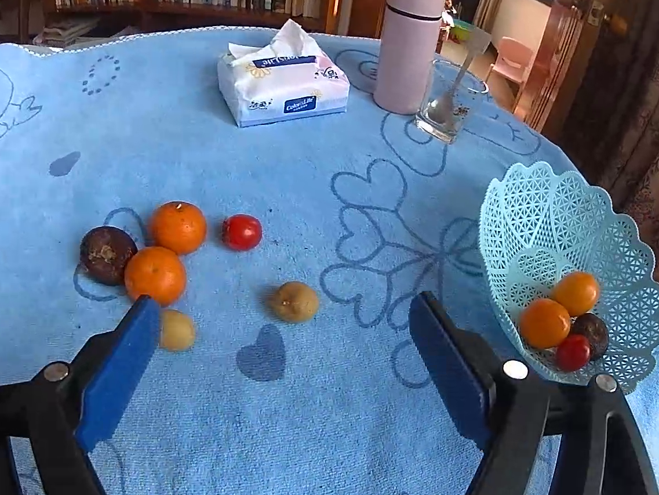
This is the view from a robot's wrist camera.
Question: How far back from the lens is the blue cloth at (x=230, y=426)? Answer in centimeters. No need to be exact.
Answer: It's 17 cm away.

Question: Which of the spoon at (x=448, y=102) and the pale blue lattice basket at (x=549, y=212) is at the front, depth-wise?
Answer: The pale blue lattice basket is closer.

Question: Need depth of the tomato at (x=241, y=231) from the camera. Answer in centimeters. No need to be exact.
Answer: 24 cm or so.

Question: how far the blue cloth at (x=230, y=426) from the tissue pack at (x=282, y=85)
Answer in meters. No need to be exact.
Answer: They're about 0.30 m apart.

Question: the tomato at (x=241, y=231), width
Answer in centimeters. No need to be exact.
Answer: I'd say 3 cm.

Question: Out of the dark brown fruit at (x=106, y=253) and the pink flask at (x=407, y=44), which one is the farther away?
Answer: Looks like the pink flask.

